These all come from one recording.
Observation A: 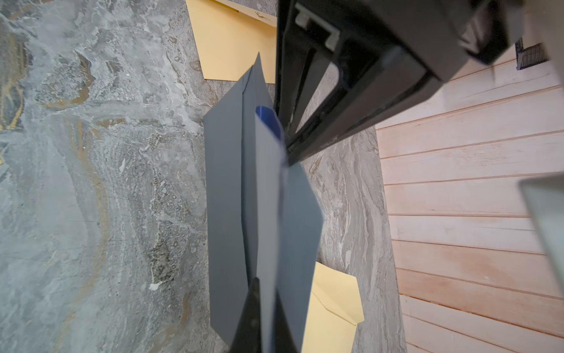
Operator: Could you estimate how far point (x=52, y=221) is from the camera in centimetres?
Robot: 15 cm
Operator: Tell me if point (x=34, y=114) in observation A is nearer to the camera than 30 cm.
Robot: yes
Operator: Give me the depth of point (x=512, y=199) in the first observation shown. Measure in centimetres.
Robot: 46 cm
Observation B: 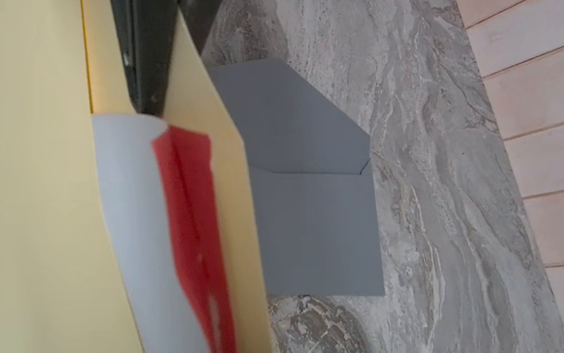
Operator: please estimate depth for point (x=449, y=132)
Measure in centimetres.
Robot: 51 cm
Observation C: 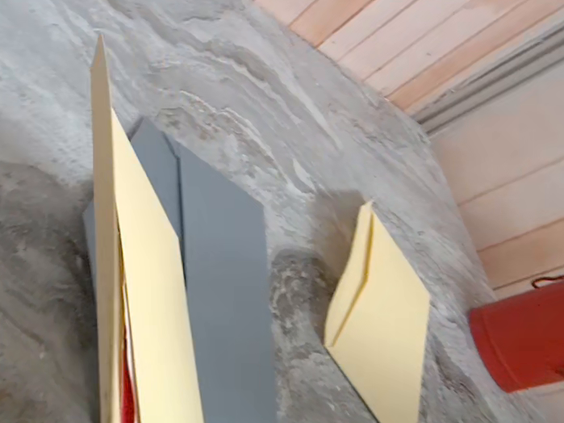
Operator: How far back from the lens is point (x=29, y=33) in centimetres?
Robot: 30 cm
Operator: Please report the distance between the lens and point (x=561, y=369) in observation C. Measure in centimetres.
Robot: 65 cm
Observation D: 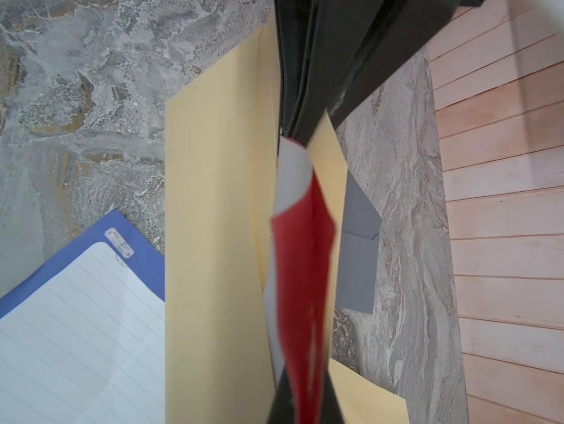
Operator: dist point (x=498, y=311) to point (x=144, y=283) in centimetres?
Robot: 59 cm
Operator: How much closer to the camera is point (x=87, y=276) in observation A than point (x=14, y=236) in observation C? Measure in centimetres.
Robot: 8 cm
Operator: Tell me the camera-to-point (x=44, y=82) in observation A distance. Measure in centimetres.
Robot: 15 cm
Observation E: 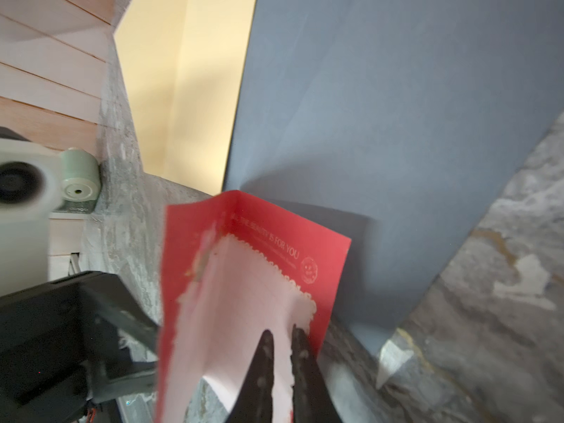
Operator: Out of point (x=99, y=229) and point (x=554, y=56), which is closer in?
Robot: point (x=554, y=56)
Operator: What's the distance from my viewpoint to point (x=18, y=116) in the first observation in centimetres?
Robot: 14 cm
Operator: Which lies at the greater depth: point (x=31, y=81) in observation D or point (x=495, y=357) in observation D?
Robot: point (x=495, y=357) in observation D
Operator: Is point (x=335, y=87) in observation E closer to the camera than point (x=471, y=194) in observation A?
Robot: yes
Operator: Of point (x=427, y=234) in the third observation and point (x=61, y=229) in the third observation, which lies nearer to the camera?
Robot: point (x=61, y=229) in the third observation
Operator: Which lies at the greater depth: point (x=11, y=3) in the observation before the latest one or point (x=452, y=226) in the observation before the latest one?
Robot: point (x=452, y=226) in the observation before the latest one
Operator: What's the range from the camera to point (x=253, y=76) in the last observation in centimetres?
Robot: 14 cm
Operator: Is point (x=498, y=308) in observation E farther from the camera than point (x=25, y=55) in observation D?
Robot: no
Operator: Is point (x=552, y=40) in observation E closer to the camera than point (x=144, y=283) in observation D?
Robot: yes
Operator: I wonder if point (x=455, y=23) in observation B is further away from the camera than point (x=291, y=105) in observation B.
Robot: yes
